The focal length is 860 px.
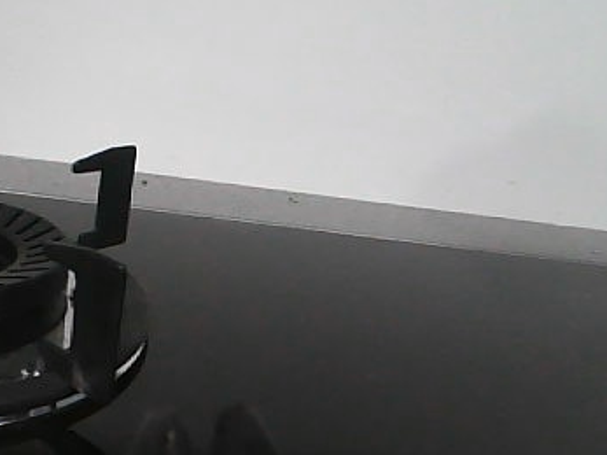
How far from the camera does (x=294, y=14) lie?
0.57 meters

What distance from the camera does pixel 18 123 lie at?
0.56 meters

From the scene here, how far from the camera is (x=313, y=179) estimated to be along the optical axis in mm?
612

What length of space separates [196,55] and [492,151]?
219mm

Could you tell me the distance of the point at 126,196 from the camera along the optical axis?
401mm

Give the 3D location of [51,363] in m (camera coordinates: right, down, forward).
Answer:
(-0.085, 0.046, 0.285)

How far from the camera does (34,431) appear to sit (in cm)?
27.2

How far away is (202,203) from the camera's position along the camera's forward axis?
0.55 meters

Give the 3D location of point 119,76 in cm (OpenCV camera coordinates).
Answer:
(-12.2, -10.1, 56.5)

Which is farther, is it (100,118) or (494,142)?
(494,142)

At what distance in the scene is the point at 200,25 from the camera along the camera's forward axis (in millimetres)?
562

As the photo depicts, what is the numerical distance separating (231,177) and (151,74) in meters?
0.09

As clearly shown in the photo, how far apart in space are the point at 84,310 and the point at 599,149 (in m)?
0.47

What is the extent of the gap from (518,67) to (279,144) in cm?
16.9

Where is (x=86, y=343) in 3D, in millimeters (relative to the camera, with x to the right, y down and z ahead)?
(-70, 38, 273)

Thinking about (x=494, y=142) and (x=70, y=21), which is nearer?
(x=70, y=21)

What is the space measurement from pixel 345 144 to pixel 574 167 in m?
0.17

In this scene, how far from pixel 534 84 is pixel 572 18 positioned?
0.05 m

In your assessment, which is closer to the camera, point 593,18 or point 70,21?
point 70,21

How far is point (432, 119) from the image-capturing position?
0.61 m

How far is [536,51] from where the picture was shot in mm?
606
